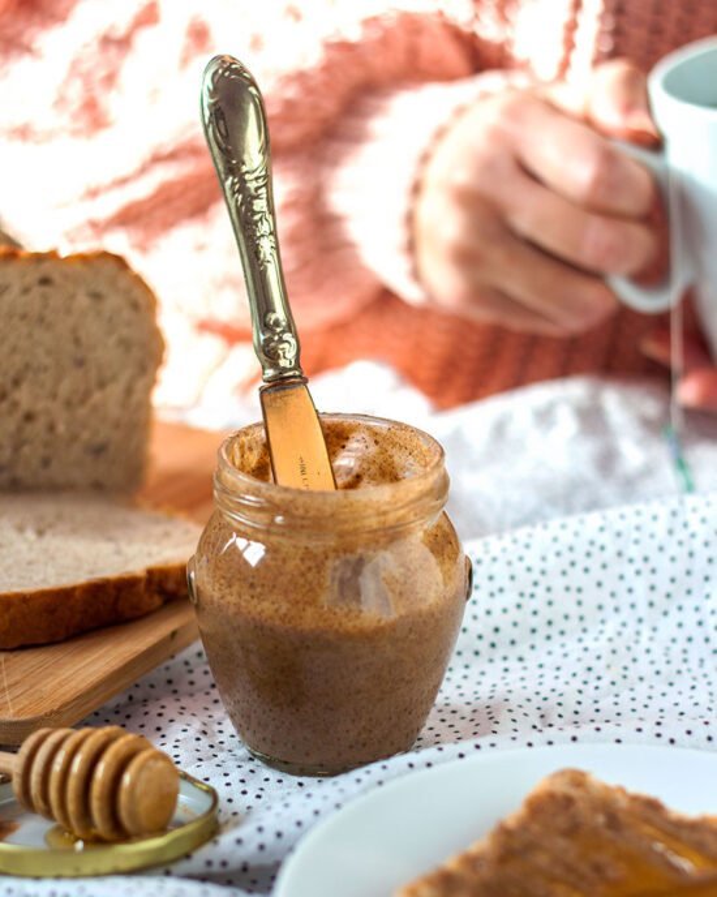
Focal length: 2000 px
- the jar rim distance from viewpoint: 54.4 cm.
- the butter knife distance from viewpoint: 57.0 cm.
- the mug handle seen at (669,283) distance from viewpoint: 77.0 cm.
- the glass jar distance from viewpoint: 54.6 cm.
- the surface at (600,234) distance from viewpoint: 81.1 cm.
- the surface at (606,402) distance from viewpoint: 87.3 cm.
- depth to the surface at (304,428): 57.3 cm.
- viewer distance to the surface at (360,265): 97.5 cm.
